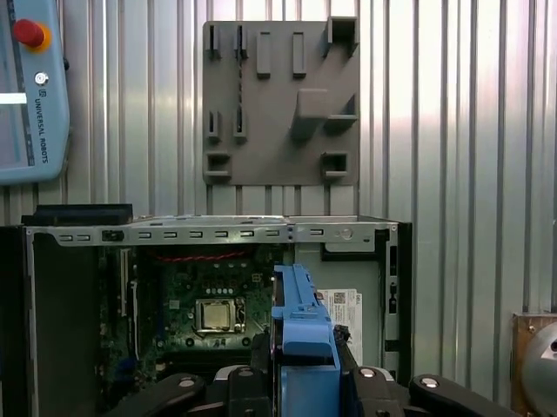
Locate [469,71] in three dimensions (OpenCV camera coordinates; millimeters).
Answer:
(260, -192, 464)

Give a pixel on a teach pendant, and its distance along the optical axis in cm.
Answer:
(30,87), 41.9 cm

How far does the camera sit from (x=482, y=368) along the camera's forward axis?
0.48 m

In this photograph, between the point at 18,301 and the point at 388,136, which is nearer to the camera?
the point at 18,301

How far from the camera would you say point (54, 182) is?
460 mm

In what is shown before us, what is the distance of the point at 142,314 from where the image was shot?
1.278 ft

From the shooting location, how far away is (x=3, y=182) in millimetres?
432

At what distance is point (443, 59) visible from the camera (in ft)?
1.52

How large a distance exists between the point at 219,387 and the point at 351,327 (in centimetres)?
22.8

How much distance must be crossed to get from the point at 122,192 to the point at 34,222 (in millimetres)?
159

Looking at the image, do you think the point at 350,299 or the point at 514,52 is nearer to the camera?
the point at 350,299

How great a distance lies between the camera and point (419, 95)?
464mm

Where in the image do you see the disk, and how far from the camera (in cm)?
[300, 329], 12.5 cm

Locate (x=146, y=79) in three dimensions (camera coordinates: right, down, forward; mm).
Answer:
(-177, -179, 459)

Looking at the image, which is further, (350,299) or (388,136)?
(388,136)

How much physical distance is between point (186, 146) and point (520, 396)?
0.57 meters

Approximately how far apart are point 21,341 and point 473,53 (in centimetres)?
61.4

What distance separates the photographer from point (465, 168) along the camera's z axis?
1.531 ft

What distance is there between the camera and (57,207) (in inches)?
12.96
